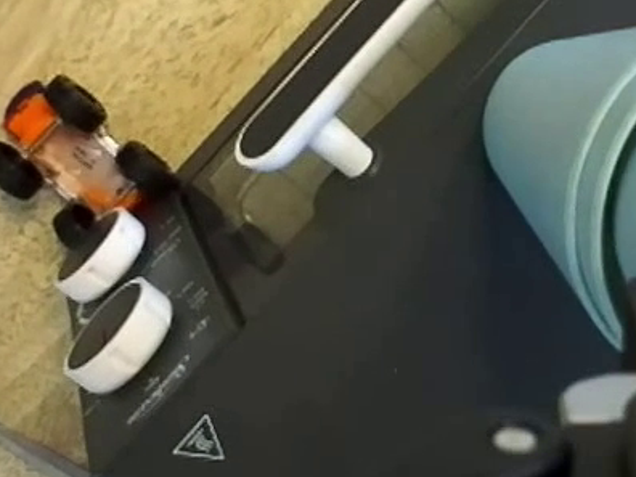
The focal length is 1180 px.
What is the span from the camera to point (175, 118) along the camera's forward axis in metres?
0.575

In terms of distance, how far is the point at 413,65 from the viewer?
1.331ft

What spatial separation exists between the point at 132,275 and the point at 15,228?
10.3 centimetres

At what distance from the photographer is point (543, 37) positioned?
375 millimetres

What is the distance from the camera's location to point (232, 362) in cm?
38.7

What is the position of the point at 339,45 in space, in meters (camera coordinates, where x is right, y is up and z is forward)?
(0.007, 0.061, 0.372)

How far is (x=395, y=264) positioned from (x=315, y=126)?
0.054 metres

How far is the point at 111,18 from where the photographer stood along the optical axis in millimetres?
560

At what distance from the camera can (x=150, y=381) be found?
0.411 meters

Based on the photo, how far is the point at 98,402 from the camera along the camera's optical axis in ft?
1.423

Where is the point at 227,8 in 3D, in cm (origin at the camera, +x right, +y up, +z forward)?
(-4.1, 10.9, 56.6)

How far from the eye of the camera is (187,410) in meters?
0.389

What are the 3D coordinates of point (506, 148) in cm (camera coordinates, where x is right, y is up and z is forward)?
(5.4, 2.6, 33.0)

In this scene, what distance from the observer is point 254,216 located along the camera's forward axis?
0.450m

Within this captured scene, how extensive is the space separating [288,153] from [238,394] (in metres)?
0.081
